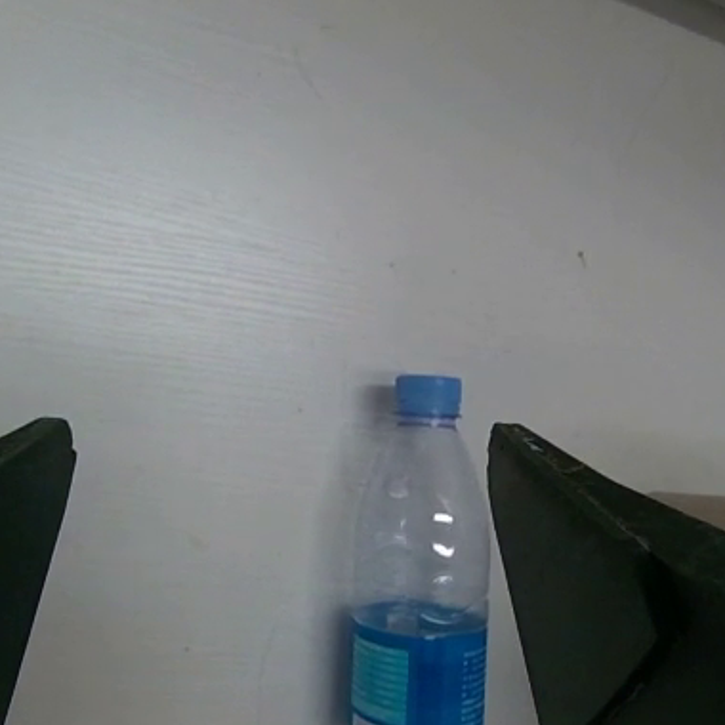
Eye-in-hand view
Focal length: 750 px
From the fingertips, the distance to the blue-labelled bottle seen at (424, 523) comes to 8 inches.
